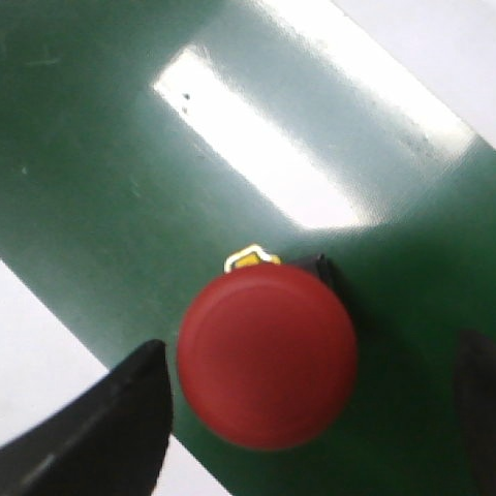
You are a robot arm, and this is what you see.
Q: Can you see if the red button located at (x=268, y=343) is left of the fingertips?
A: Yes
